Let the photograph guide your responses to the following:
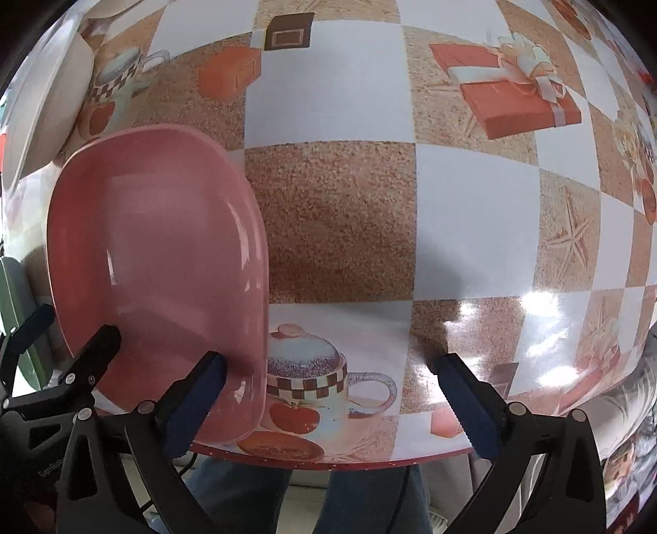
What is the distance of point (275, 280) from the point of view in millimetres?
123

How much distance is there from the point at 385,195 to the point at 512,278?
86 mm

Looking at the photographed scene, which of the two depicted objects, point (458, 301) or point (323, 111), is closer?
point (323, 111)

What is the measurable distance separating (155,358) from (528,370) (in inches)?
10.28

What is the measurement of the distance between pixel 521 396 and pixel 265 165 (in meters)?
0.23

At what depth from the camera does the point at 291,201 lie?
0.11m

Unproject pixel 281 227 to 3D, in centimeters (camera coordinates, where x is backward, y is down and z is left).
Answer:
(-11.6, -2.5, 2.4)

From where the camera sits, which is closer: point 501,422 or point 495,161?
point 501,422

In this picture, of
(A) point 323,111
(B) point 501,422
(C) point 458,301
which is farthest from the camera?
(C) point 458,301

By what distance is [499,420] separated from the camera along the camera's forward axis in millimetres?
61

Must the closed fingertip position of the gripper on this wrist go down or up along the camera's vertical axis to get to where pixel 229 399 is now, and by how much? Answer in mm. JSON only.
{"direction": "down", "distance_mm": 36}

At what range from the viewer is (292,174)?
10.8cm

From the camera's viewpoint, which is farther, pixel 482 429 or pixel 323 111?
pixel 323 111

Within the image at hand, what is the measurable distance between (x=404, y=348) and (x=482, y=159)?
0.356ft

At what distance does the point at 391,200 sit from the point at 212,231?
0.09 meters

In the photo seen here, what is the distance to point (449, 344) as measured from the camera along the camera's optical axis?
130 mm

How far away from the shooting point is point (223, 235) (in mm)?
116

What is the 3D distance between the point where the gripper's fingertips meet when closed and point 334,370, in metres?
0.02

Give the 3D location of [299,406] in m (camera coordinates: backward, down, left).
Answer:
(-0.145, 0.079, 0.021)

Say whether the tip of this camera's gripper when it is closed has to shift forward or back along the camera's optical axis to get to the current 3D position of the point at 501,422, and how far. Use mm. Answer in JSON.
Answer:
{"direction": "back", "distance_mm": 70}

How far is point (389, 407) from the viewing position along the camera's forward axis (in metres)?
0.14

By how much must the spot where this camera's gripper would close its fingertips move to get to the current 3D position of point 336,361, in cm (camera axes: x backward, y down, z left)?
(-0.6, 0.8, -0.1)

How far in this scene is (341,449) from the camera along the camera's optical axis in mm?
156

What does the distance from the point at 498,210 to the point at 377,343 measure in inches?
3.76

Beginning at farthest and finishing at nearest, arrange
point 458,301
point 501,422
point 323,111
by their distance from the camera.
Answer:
point 458,301, point 323,111, point 501,422

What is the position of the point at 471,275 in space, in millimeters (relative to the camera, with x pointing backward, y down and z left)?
(-117, -3, -72)

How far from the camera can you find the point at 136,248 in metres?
0.12
